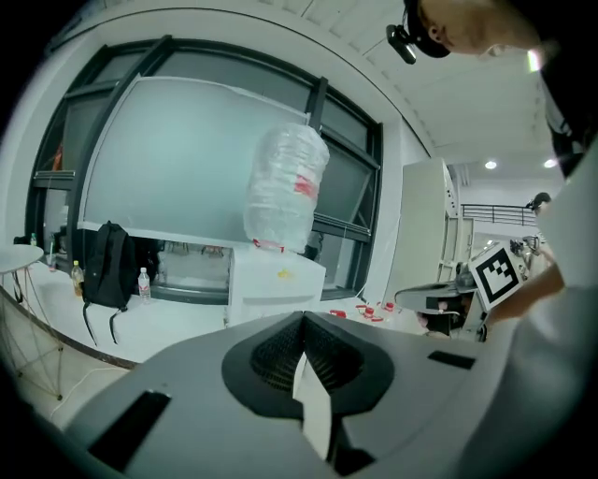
<question>Find the distance between pixel 216,354 and the camera. Give it in mm. Reply in plain English.</question>
<answer>Seen from the camera, pixel 216,354 lies at a depth of 49 mm.</answer>
<question>what is distance of pixel 294,286 to the camera
Give it in mm. Reply in plain English.</question>
<answer>From the look of it, pixel 294,286 is 424 mm from the camera.</answer>
<question>Would pixel 375,256 be farther from the viewpoint than pixel 397,272? Answer yes or no.</question>
<answer>Yes</answer>
<question>how far away is pixel 334,257 from the camera in this shot
Give it in mm. Reply in plain English.</question>
<answer>In camera coordinates, pixel 334,257 has a depth of 1627 mm.</answer>
<question>i need the depth for pixel 290,297
Give it in mm. Reply in plain English.</question>
<answer>In this image, the depth of pixel 290,297 is roughly 428 mm.</answer>
<question>How far does pixel 377,143 lie from the point of view of this shot? Give it in mm. Reply in plain English.</question>
<answer>The estimated depth of pixel 377,143 from the camera is 1433 mm.</answer>
<question>Could you tell me how far apart pixel 375,256 and pixel 397,272 really are? Give it in mm. Reply in plain English.</question>
<answer>The straight-line distance between pixel 375,256 and pixel 397,272 is 288 mm.</answer>
